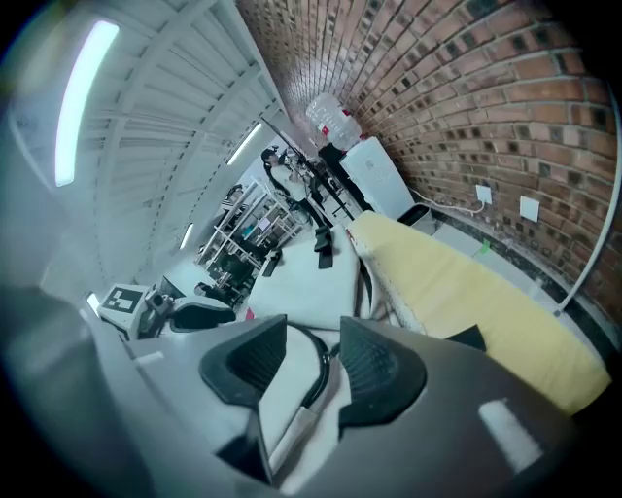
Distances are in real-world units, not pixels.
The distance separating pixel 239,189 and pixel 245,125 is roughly 68.1in.
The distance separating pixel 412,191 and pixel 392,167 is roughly 14.4in.
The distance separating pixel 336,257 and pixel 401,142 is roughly 41.9in.
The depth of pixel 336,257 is 9.2in.
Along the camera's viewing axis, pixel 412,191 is 43.6in out.
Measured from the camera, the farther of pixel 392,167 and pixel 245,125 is pixel 245,125.
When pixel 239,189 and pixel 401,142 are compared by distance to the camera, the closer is pixel 401,142.
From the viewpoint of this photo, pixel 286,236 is 166.4in away.
